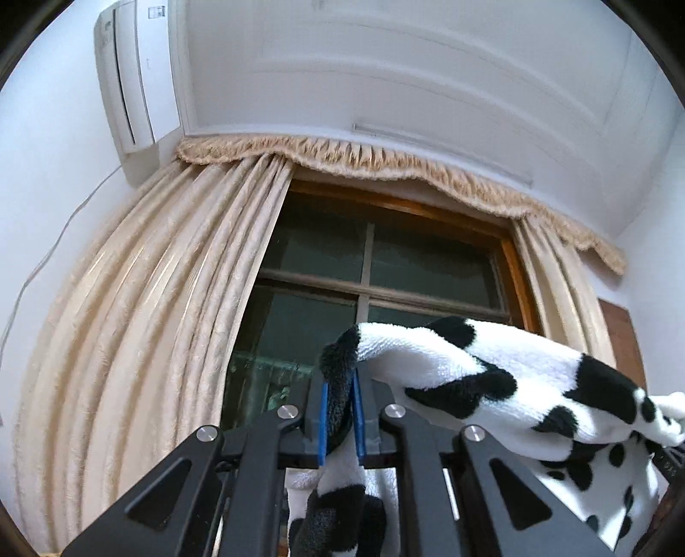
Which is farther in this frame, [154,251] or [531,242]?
[531,242]

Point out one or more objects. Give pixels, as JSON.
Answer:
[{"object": "dark window", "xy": [385, 266]}, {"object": "air conditioner", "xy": [128, 72]}]

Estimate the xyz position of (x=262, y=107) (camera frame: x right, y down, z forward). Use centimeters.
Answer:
(-43.7, -105.5, 121.9)

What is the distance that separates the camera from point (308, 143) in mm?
1219

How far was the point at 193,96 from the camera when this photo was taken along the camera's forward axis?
113.0cm

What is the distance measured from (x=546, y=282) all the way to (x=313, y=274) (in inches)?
42.39

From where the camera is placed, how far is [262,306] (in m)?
1.002

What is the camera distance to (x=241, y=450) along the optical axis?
0.200ft

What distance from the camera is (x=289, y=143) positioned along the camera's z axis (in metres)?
1.209

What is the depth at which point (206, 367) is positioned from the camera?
616 mm

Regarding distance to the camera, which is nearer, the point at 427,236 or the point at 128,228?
the point at 128,228

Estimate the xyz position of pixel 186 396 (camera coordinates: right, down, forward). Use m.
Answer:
(-0.386, 0.273, 0.552)

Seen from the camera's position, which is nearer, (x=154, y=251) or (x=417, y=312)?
(x=154, y=251)

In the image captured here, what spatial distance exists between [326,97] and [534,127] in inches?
48.07

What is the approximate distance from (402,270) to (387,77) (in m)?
1.018

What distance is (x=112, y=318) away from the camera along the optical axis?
60.9 cm

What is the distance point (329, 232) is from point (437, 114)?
904 millimetres

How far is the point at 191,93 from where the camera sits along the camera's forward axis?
1.106 metres
